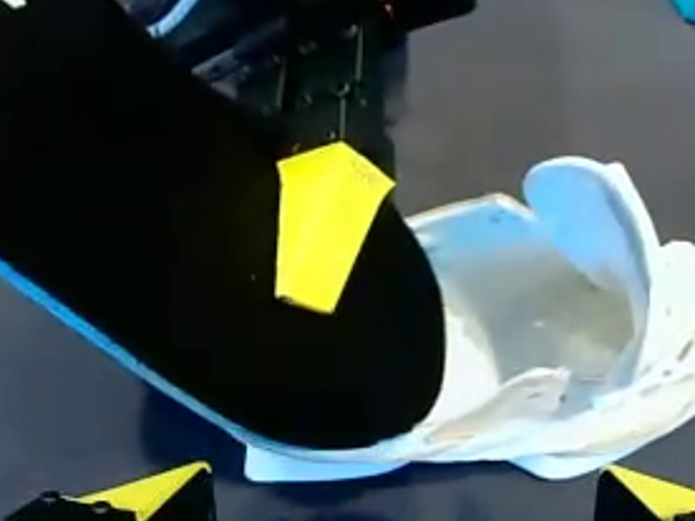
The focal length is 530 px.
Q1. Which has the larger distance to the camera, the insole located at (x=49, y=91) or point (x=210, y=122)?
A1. point (x=210, y=122)

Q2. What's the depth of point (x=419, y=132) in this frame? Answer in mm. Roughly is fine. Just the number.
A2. 337

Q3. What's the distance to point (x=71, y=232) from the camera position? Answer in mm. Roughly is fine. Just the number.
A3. 81

